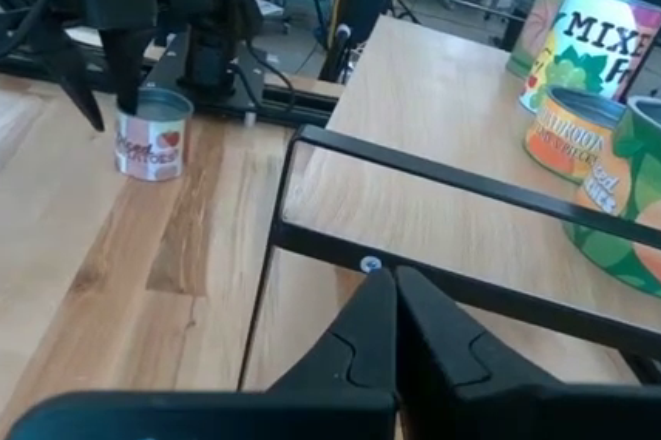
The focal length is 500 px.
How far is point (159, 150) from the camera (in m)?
0.423
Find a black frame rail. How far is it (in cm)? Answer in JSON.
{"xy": [643, 343], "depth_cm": 17.3}
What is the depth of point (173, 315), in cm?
31.4
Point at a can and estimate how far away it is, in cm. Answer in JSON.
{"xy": [601, 36], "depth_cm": 31.4}
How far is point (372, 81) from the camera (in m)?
0.328
